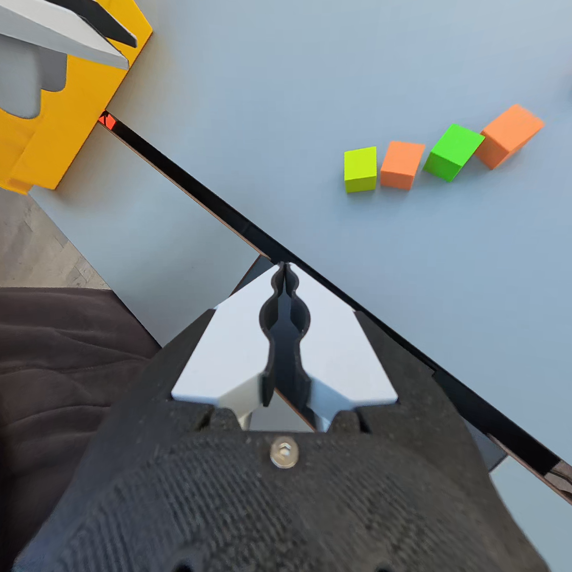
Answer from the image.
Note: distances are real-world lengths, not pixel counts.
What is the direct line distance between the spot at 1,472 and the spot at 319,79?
Close to 394 millimeters.
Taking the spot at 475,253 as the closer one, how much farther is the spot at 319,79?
Roughly 53 millimeters farther from the camera.
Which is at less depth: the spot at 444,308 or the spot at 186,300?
Closer: the spot at 444,308
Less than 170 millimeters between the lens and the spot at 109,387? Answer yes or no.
no
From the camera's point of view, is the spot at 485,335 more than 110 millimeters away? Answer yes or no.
yes
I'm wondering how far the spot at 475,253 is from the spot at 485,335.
The distance is about 65 millimeters.
